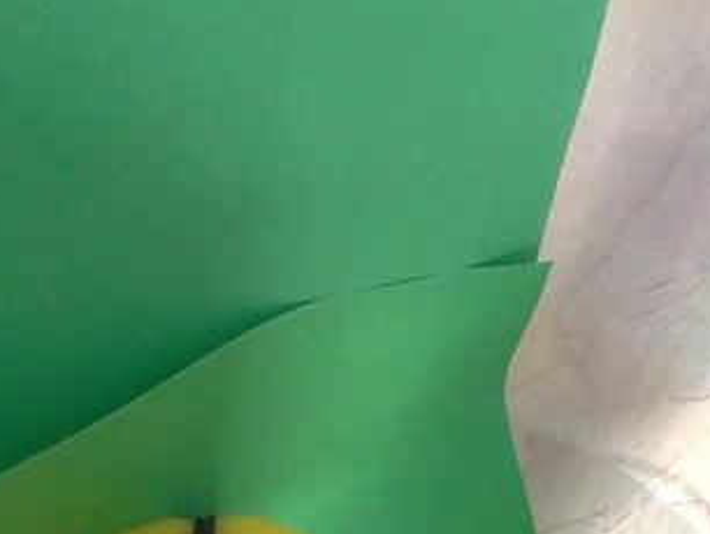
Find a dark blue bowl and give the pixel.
No dark blue bowl in view
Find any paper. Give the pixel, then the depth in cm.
(68, 10), 6cm
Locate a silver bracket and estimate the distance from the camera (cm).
Silver bracket not visible
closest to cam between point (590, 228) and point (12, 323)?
Point (12, 323)
